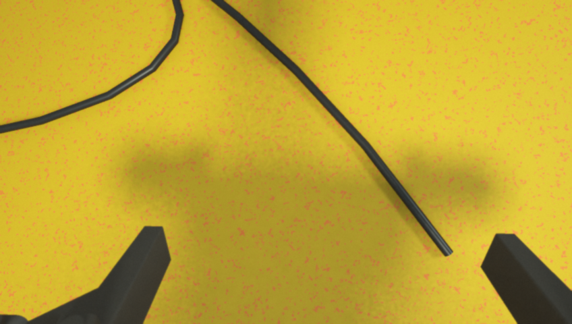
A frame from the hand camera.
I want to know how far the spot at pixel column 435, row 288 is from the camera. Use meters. 0.150 m
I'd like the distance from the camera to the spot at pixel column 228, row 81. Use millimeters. 176 mm
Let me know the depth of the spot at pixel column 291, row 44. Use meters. 0.176 m
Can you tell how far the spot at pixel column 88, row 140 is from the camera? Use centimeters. 17.9 cm
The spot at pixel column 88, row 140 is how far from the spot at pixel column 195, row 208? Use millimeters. 75 mm
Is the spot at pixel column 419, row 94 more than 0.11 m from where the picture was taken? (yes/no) Yes
